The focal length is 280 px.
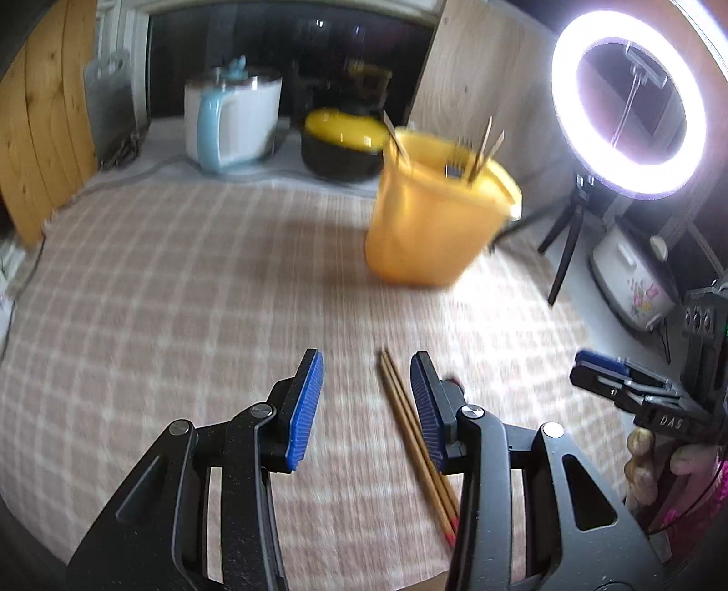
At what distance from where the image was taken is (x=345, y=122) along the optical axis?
0.370m

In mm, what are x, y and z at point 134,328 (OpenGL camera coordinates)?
(-220, -39, -199)

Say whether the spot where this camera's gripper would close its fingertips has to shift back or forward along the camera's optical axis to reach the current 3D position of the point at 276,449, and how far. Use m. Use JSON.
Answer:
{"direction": "back", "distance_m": 0.066}

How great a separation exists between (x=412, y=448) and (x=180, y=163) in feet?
1.742

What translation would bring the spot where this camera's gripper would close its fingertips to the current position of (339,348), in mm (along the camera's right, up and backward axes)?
(-24, -20, -120)

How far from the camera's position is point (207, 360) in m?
0.208

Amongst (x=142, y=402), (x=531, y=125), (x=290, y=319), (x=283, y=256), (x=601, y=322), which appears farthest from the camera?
(x=531, y=125)

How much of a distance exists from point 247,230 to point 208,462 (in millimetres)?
297

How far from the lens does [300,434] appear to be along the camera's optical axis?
75 millimetres

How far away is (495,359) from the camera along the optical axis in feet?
0.935

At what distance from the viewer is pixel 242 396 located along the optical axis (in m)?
0.199

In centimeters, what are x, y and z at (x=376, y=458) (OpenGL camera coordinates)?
(0.8, -13.7, -19.4)

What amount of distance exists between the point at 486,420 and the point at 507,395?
0.235m

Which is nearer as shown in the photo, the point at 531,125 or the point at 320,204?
the point at 320,204

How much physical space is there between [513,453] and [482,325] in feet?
0.883

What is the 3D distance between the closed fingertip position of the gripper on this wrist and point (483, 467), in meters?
0.083

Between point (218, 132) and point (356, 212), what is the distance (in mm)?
233

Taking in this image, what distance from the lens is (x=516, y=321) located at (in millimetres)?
332

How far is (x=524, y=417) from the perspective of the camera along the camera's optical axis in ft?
0.802

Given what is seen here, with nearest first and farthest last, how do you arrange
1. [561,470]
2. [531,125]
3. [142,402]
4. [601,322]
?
[561,470], [142,402], [601,322], [531,125]

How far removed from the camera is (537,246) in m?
0.484

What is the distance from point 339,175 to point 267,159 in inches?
5.56

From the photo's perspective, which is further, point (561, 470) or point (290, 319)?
point (290, 319)

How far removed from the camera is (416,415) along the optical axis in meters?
0.222

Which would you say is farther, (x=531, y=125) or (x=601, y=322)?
(x=531, y=125)

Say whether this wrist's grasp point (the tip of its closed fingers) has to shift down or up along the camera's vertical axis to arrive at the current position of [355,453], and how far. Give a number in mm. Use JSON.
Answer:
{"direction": "down", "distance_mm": 96}

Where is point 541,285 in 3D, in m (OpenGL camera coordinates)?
(0.292, 0.004, -0.401)
